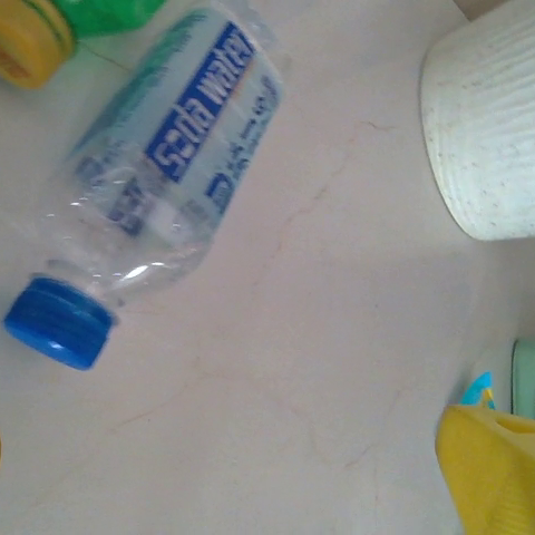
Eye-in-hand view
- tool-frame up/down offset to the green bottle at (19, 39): Up: 7.7 cm.
